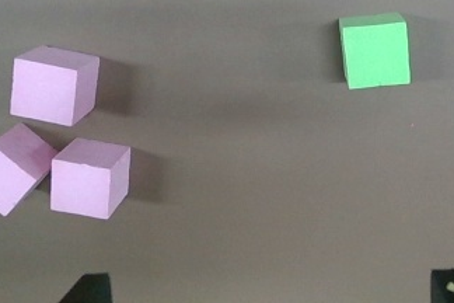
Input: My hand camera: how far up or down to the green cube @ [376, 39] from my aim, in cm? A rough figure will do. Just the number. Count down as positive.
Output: -6
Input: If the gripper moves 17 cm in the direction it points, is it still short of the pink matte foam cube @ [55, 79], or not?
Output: yes
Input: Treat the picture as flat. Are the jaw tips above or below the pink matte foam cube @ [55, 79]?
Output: below
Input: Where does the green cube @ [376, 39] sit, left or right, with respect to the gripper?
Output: right
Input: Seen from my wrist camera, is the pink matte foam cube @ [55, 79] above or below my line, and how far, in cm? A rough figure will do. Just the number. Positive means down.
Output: -2
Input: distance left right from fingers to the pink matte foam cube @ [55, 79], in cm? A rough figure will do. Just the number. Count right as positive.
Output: -23
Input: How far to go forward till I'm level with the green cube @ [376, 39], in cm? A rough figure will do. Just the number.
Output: 35
